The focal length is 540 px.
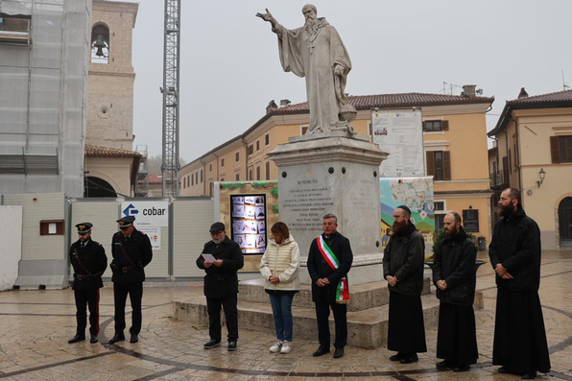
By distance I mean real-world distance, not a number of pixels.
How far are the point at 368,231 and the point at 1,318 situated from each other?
20.9 ft

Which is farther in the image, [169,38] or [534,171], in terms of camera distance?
[169,38]

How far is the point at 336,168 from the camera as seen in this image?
23.7 feet

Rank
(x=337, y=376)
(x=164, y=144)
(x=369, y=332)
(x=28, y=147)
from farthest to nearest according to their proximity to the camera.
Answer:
(x=164, y=144), (x=28, y=147), (x=369, y=332), (x=337, y=376)

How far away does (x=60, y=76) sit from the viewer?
22.6 meters

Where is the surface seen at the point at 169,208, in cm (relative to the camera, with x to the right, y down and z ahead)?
(-315, 48, 1447)

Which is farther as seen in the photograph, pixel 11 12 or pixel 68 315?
pixel 11 12

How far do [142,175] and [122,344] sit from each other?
4198 cm

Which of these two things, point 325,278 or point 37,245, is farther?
point 37,245

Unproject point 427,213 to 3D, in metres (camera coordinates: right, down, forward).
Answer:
(4.49, 0.72, 17.24)

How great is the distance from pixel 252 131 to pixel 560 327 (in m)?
38.6

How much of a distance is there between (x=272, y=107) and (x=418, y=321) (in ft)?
128

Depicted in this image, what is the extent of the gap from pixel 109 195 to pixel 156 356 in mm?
26336

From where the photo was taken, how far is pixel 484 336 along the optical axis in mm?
6937

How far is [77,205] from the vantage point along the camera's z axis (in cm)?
1437

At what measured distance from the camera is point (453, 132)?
35.4 meters

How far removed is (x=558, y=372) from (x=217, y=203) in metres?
10.2

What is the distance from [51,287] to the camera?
45.2 feet

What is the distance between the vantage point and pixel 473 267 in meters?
5.43

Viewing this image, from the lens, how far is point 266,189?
14.5 meters

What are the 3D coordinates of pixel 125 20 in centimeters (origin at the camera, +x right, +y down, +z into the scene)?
(-1101, -1163, 3593)

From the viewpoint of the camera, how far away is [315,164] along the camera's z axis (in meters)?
7.42

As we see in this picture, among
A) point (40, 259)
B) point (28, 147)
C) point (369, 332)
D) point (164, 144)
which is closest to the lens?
point (369, 332)
